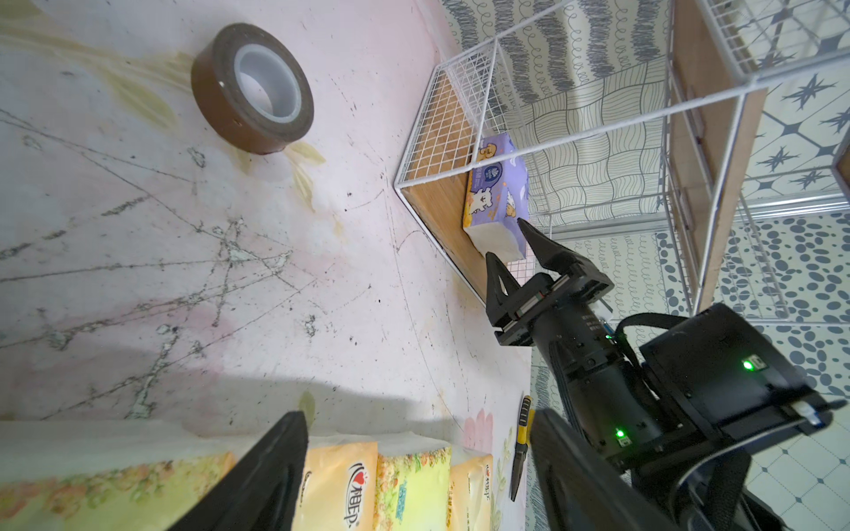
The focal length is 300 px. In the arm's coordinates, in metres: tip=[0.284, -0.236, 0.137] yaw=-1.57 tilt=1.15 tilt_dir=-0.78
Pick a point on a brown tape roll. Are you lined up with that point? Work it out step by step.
Brown tape roll: at (258, 109)
Spot straight below the gripper: (229, 392)
Offset right in the picture ≈ -0.021 m (measured in the arm's xy plane; from this camera angle, the point appears right of the landing spot)
Offset up in the picture ≈ 0.135 m
Picture right, in the arm's axes = (cos(yaw), sin(yaw)) = (cos(-1.57), sin(-1.57)) = (0.001, -1.000)
Picture up, in the arm's axes = (-sin(yaw), cos(yaw)) = (1.000, 0.001)
Move = offset right × picture right + offset up × picture up = -0.021 × (0.001, -1.000) + 0.135 × (1.000, 0.001) = (0.135, 0.021) m
Target = tip + move = (0.284, -0.236) + (0.135, 0.021) = (0.419, -0.215) m
Distance to move = √(0.135² + 0.021²) = 0.137 m
Lined up (within 0.02 m)? 0.137 ≥ 0.02, so no
